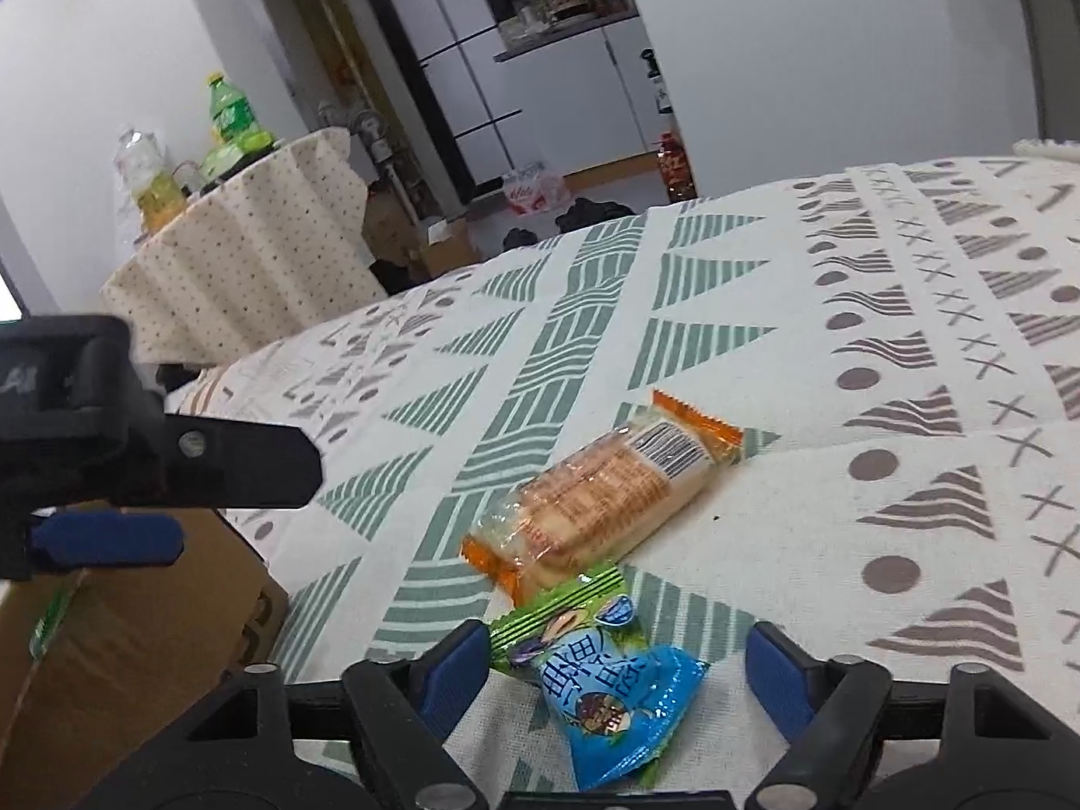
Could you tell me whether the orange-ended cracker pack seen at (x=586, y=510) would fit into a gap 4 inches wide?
Yes.
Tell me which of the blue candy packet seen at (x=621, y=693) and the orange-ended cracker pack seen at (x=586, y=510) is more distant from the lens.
The orange-ended cracker pack.
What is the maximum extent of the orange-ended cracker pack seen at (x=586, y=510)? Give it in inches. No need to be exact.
4 inches.
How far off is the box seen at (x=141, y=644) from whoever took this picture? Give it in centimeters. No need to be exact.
15 centimeters.
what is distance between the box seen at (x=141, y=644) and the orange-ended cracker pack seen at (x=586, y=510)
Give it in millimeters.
177 millimeters.
